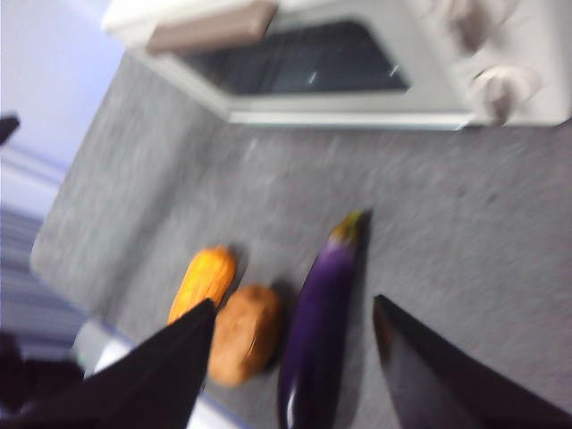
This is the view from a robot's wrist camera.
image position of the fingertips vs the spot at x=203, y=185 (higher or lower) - Lower.
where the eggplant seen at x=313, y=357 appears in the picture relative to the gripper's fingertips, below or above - Below.
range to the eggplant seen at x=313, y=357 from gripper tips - 21.1cm.
